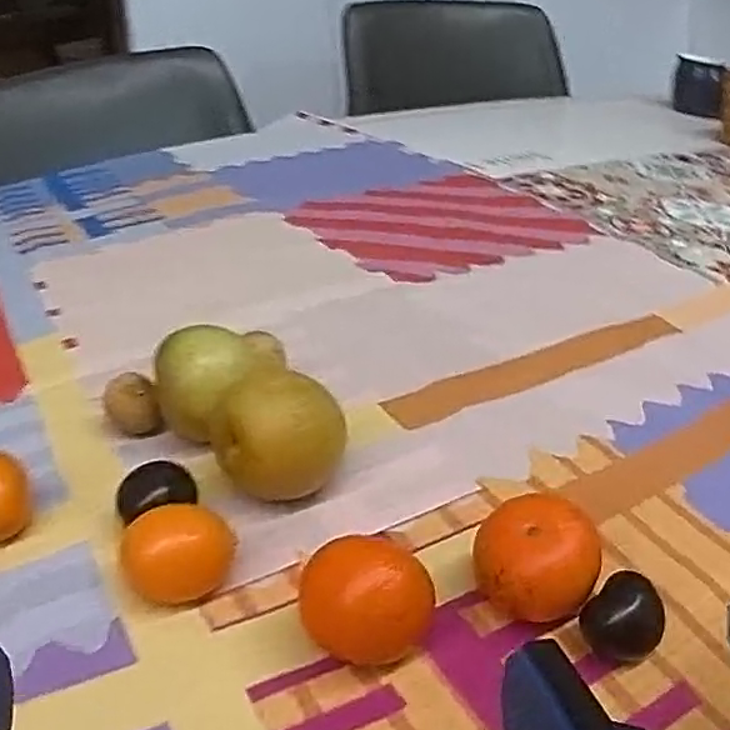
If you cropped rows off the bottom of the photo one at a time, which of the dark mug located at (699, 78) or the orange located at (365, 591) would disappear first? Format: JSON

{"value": "the orange"}

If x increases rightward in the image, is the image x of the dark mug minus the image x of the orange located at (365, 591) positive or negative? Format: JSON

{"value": "positive"}

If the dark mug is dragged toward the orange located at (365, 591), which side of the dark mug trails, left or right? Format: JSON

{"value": "right"}

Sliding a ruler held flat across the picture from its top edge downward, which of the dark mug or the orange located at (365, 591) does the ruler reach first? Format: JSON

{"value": "the dark mug"}

